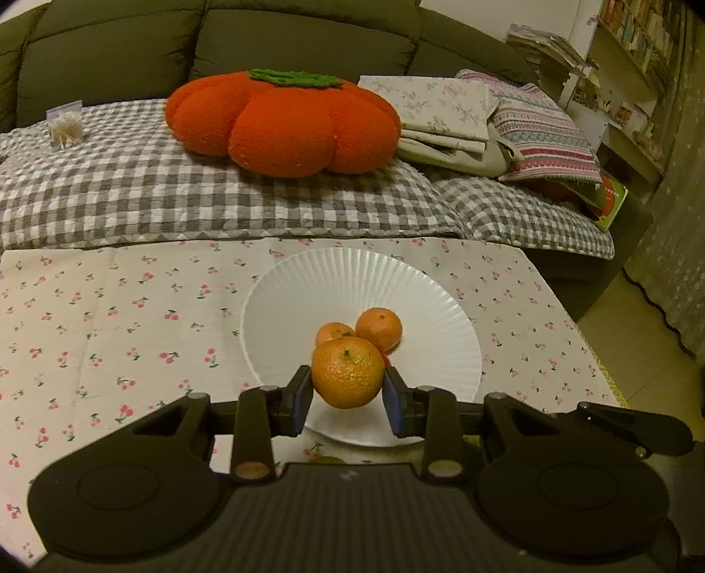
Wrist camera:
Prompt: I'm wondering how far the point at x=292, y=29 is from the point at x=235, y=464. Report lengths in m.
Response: 0.927

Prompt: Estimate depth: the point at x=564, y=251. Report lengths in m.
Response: 0.632

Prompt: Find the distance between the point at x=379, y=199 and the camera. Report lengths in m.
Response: 0.448

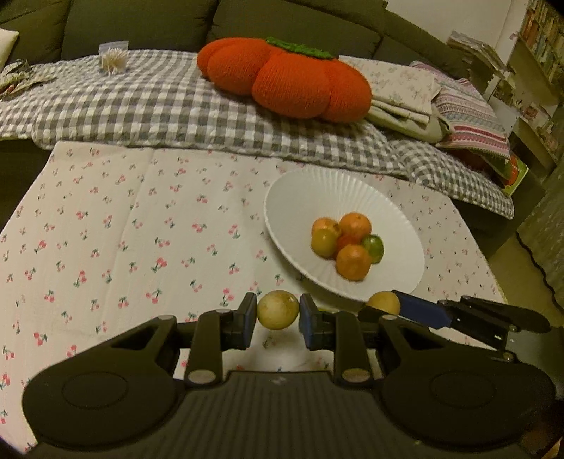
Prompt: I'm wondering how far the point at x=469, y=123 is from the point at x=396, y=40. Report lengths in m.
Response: 0.475

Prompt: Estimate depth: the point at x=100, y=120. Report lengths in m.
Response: 0.319

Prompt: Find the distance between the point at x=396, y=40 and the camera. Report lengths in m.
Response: 0.727

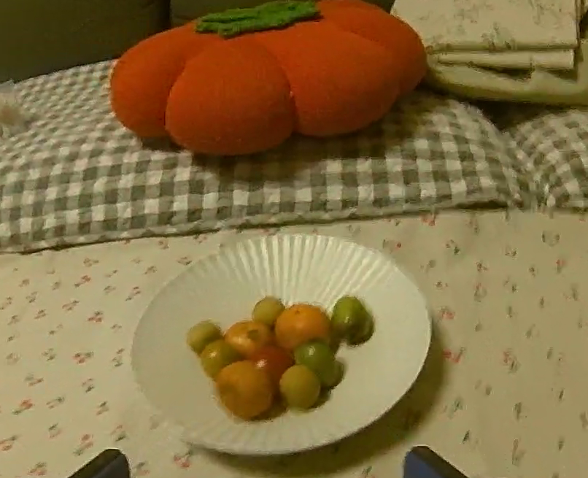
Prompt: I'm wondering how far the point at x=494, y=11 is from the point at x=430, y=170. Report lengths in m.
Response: 0.297

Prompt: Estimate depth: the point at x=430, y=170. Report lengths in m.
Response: 0.535

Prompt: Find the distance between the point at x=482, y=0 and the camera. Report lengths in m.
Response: 0.677

